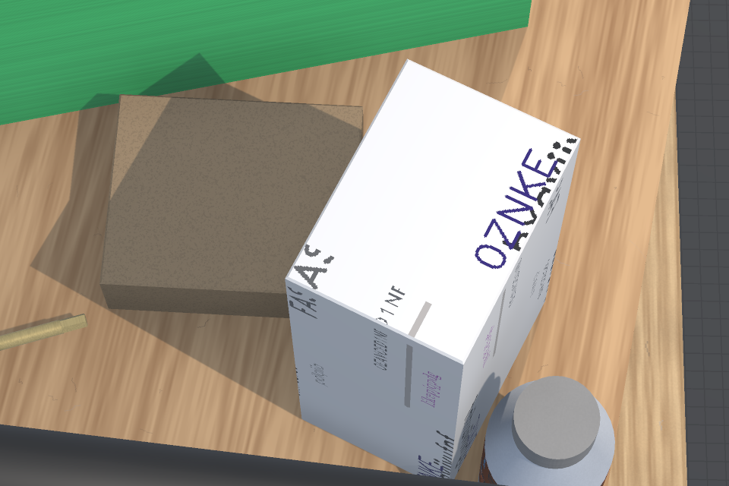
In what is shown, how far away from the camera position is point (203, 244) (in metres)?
0.854

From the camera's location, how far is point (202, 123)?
0.872 m

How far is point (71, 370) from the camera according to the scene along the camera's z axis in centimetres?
86.9

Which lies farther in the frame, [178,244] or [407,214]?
[178,244]

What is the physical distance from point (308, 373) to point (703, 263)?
1.002 meters

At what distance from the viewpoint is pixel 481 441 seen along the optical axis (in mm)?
858

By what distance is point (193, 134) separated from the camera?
870 mm

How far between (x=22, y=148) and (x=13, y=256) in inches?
1.87

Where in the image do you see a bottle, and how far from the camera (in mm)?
(548, 437), 755 mm

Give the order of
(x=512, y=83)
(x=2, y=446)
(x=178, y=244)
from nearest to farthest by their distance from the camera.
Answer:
(x=2, y=446)
(x=178, y=244)
(x=512, y=83)

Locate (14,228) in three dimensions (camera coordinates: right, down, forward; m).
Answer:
(-0.142, -0.006, 0.891)

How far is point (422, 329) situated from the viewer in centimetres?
69.9

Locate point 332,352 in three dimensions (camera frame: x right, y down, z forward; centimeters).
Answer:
(-1.1, 3.8, 75.6)

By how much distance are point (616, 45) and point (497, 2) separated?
59 millimetres

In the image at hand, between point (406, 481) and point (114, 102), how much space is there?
1.227 ft

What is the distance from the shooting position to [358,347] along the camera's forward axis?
2.411 ft

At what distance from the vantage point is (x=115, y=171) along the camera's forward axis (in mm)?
865

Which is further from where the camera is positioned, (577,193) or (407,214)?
(577,193)
